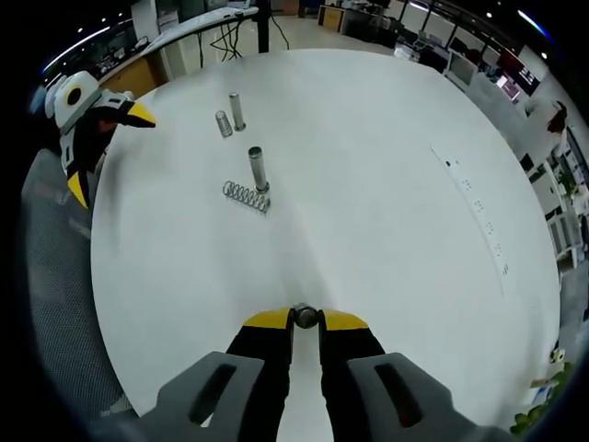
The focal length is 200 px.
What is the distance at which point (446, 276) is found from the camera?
7.09 inches

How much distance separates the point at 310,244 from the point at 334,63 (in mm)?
457

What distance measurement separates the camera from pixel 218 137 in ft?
0.75

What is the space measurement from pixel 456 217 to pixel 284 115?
11.30 inches

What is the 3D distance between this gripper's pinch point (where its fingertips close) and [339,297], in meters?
0.05

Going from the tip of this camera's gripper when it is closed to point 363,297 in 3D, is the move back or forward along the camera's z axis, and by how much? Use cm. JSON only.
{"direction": "forward", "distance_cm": 4.3}

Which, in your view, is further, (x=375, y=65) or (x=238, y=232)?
(x=375, y=65)

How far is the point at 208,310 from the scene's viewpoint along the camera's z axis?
152 mm

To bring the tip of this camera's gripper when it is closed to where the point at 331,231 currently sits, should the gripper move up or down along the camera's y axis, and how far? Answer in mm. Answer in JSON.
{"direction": "up", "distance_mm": 55}

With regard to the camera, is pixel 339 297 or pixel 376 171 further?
pixel 376 171

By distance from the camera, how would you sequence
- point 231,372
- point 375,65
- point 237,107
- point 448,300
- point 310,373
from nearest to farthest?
point 231,372, point 310,373, point 448,300, point 237,107, point 375,65

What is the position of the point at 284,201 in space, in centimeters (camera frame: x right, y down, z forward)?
(-1.8, -2.4, 19.9)

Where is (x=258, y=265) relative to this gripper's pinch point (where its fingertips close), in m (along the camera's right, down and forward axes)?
(-0.045, -0.024, 0.047)

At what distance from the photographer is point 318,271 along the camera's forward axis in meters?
0.17

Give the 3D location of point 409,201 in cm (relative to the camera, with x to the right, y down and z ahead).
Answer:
(13.1, -2.9, 21.3)

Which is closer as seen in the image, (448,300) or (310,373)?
(310,373)

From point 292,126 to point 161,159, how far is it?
19.2cm

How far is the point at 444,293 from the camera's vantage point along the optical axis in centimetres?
17.3

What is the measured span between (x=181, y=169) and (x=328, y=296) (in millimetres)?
225

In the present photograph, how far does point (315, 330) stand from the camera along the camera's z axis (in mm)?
155

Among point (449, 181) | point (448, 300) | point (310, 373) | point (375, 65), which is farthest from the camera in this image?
point (375, 65)

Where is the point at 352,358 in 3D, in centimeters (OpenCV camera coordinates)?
(2.0, 5.2, 6.1)

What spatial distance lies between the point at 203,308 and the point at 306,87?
370 mm

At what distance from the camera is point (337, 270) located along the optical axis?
0.18 m

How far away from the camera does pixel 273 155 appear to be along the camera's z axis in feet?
0.72

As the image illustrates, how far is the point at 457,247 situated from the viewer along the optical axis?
0.642 ft

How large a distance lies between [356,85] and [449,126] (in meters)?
0.23
